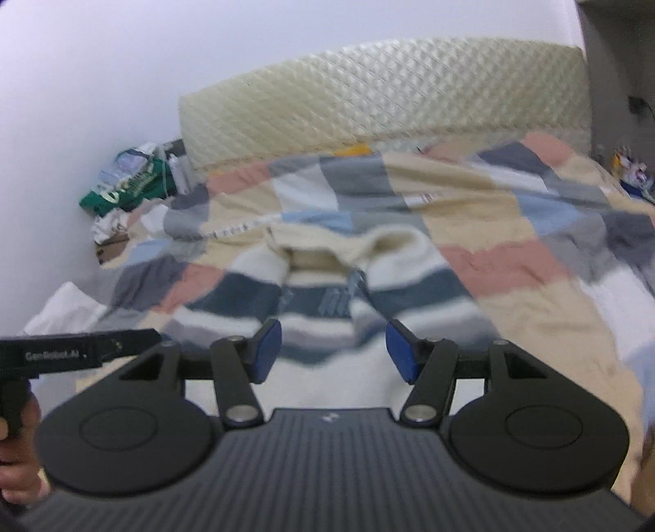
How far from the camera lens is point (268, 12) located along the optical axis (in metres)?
0.98

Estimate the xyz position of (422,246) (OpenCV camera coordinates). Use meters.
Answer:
(0.138, -0.011, 0.457)

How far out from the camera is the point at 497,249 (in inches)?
20.81

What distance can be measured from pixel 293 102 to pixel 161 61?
2.601ft

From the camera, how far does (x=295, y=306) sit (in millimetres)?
462

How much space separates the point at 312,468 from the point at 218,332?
42.1 centimetres

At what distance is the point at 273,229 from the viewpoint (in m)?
0.57

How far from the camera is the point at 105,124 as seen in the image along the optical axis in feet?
3.86

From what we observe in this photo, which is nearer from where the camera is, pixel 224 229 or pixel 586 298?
pixel 586 298

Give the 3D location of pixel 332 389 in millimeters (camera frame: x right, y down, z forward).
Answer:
(-1, 132, 275)

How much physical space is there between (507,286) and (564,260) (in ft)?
0.49

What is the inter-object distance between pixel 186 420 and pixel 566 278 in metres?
0.52

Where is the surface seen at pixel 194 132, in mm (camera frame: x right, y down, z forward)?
(-620, -544, 1194)

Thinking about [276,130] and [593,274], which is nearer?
[593,274]

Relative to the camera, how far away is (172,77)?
115.3 cm

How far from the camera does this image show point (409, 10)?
90.2 cm

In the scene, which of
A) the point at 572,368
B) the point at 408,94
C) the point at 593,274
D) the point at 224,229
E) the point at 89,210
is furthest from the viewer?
the point at 89,210

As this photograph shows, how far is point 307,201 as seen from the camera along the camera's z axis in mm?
830

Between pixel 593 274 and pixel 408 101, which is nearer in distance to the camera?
pixel 593 274

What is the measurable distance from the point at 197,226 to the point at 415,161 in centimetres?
63.2

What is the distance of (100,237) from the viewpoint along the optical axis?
1105 mm

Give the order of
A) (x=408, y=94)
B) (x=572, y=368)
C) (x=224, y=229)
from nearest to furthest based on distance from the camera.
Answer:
1. (x=572, y=368)
2. (x=224, y=229)
3. (x=408, y=94)

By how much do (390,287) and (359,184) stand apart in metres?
0.42
